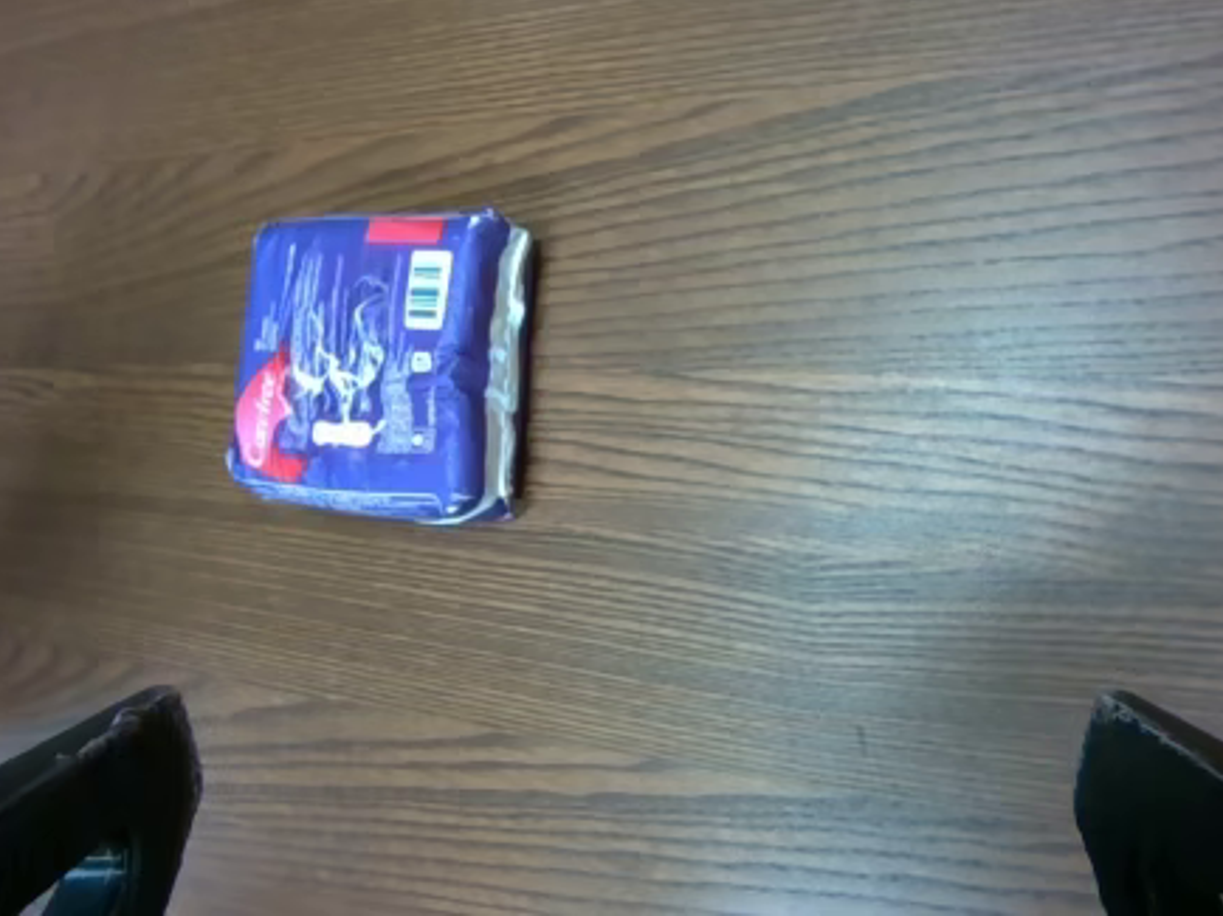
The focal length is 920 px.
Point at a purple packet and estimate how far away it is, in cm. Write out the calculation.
Location: (387, 314)
Opposite edges: (367, 515), (391, 217)
Size in the image = sqrt((391 - 367)^2 + (515 - 217)^2) = 299 px
Physical size: about 12.7 cm
Distance = focal length * physical size / size in the image = 920 * 12.7 / 299 = 39.1 cm
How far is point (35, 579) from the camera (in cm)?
53.2
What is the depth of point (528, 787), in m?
0.404
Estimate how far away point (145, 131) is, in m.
0.535
